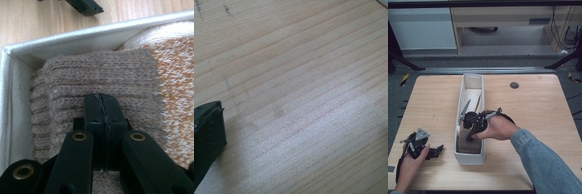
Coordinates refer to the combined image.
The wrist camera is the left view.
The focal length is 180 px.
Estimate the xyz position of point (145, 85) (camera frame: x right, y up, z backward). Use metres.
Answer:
(0.029, 0.007, -0.110)

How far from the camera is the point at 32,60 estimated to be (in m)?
0.119

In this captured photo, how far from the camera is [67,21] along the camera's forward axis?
0.217 m

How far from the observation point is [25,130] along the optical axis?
115 millimetres

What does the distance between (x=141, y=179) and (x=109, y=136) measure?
2.6 cm

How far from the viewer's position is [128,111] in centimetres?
10.7

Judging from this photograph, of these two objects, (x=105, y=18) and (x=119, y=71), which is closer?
(x=119, y=71)

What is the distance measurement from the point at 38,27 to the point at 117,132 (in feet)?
0.631

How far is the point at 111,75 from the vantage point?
0.369ft

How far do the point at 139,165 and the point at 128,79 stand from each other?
0.063 m

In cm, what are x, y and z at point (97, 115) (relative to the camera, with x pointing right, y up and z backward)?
(0.0, -0.9, -8.4)

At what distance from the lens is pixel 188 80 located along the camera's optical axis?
0.108 m

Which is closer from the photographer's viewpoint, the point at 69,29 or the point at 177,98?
the point at 177,98

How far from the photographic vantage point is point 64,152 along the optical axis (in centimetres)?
6.1

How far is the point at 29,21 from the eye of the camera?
21.9 cm

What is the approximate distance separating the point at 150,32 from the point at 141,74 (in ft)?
0.081
